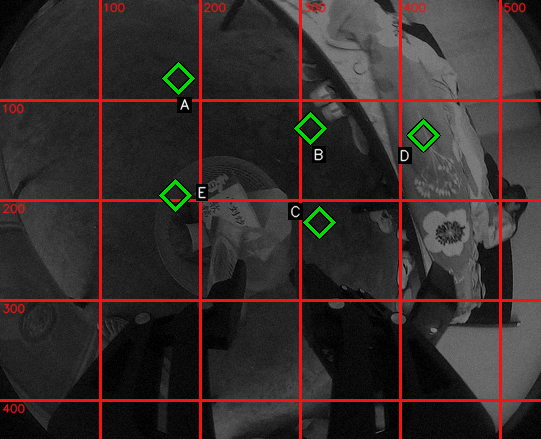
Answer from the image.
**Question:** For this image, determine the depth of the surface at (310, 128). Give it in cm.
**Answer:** 81.5

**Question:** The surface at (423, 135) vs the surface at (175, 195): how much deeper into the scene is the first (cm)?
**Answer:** 12.6

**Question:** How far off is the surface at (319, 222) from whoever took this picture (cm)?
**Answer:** 78.3

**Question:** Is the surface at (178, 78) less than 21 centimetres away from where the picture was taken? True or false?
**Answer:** False

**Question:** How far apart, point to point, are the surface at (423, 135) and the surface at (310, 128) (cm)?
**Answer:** 47.4

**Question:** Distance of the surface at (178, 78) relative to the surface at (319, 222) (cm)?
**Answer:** 72.7

